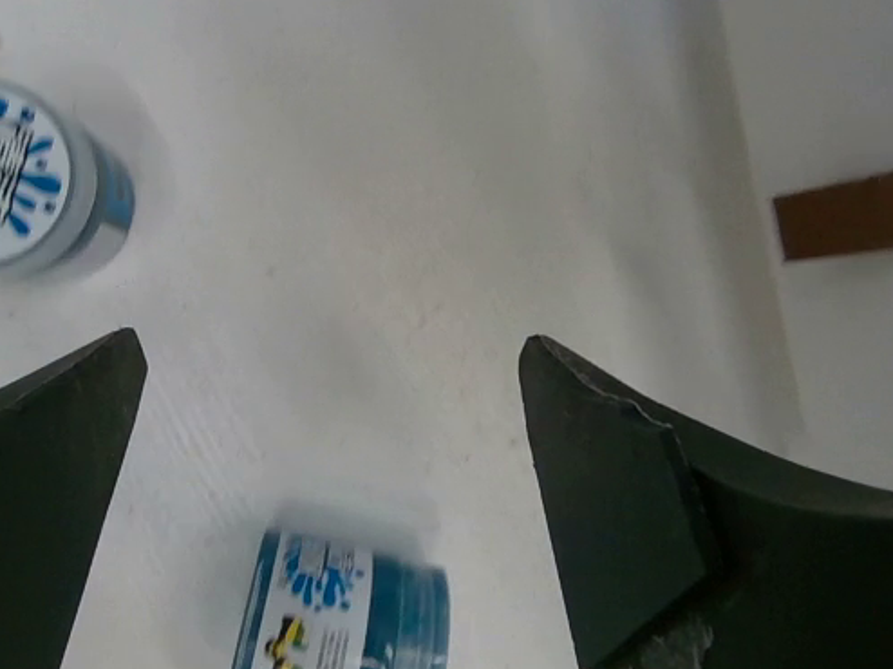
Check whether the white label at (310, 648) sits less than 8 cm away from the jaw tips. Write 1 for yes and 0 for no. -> 0
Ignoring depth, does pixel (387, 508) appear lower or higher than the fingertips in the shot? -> lower
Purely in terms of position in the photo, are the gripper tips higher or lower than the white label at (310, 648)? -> higher
